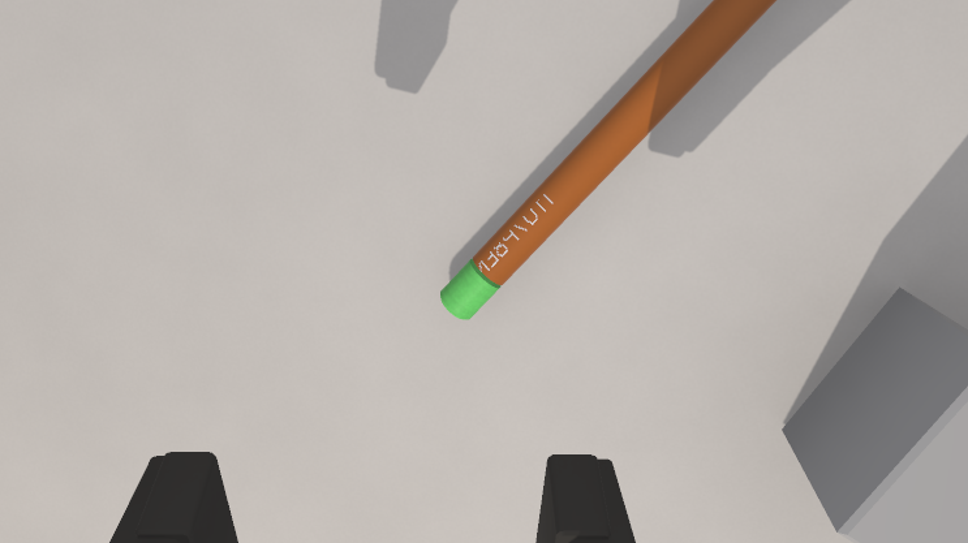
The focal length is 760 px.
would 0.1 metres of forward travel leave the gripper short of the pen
no
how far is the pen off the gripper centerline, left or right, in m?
About 0.05 metres right, I think.
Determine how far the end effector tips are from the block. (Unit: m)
0.10 metres from the fingertips.
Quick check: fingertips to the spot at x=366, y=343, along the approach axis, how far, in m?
About 0.06 metres, forward only.
